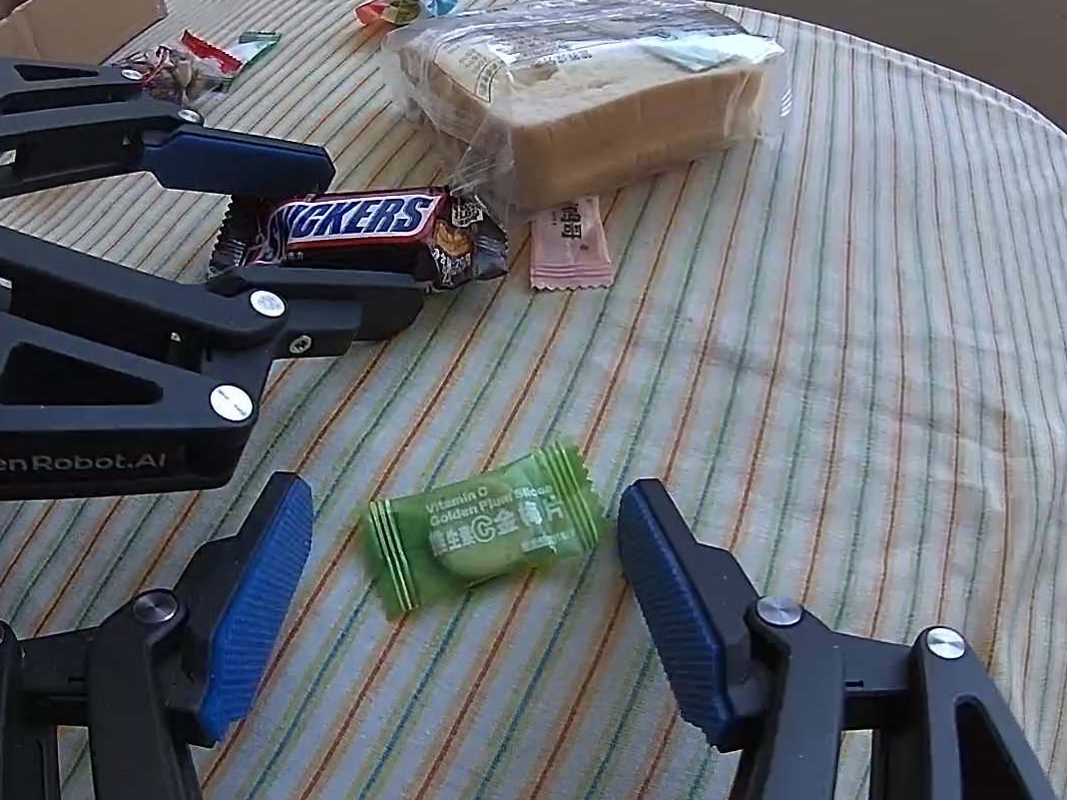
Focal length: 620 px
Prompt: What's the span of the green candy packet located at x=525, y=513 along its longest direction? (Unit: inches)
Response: 1.9 inches

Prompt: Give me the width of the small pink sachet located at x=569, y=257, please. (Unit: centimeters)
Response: 2.1 centimeters

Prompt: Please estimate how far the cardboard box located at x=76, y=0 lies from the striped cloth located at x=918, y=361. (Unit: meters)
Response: 0.398 meters

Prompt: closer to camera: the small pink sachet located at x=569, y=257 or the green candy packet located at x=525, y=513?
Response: The green candy packet

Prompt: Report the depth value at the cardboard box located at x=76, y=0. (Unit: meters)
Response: 0.249 meters

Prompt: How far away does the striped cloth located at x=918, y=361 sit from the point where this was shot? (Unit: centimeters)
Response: 13.4 centimeters

